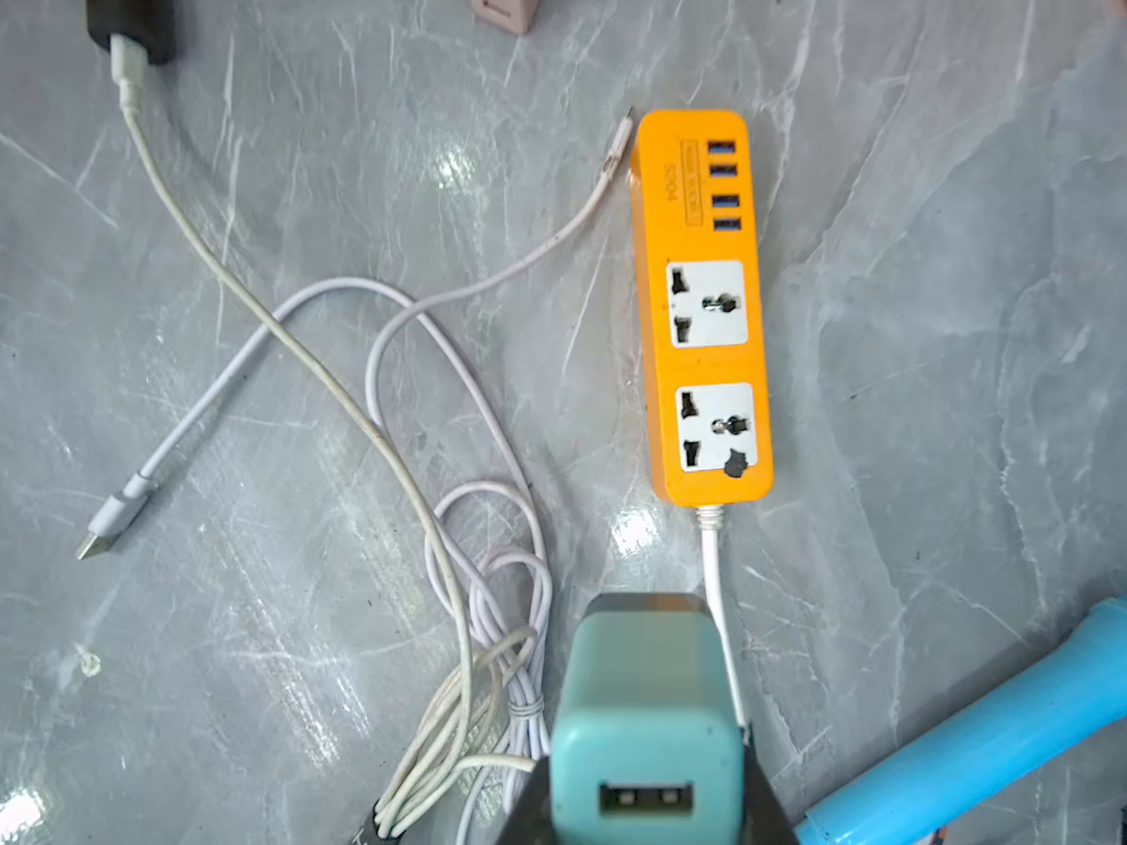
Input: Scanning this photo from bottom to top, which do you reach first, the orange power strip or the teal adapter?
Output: the teal adapter
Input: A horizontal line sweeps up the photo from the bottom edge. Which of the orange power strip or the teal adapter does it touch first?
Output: the teal adapter
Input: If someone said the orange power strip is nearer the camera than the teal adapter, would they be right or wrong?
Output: wrong
